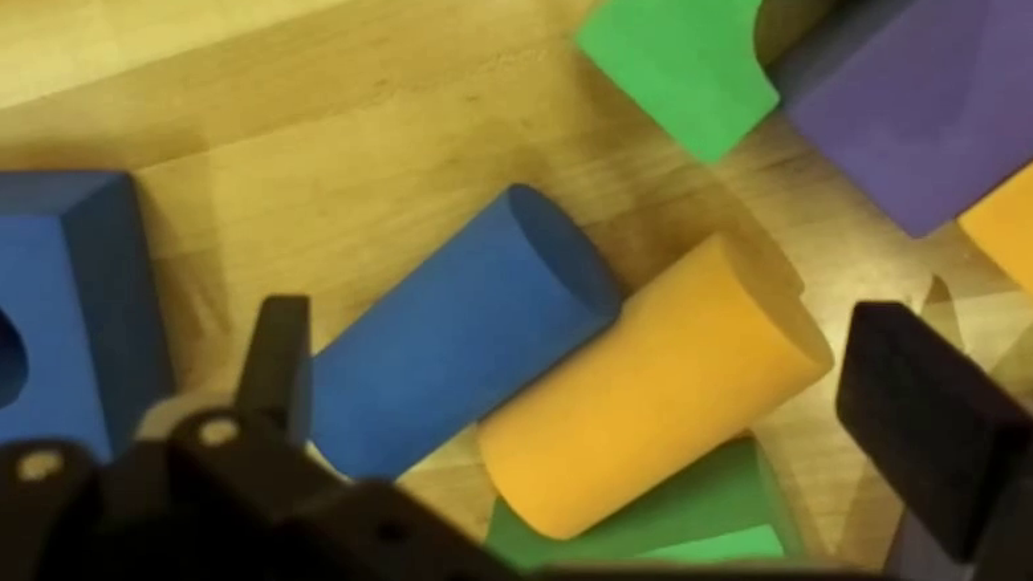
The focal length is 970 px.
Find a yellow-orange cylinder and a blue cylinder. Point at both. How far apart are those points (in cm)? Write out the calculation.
Yellow-orange cylinder: pixel (639, 394), depth ≈ 20.7 cm
Blue cylinder: pixel (452, 334), depth ≈ 21.9 cm
Offset in the image plane ≈ 4.1 cm
Depth offset = 21.9 − 20.7 = 1.2 cm
Total distance = √(offset in the image plane² + depth offset²) = √(4.1² + 1.2²) = 4.3 cm
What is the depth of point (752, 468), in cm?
22.7
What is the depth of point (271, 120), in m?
0.255
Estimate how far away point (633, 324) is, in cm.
21.0
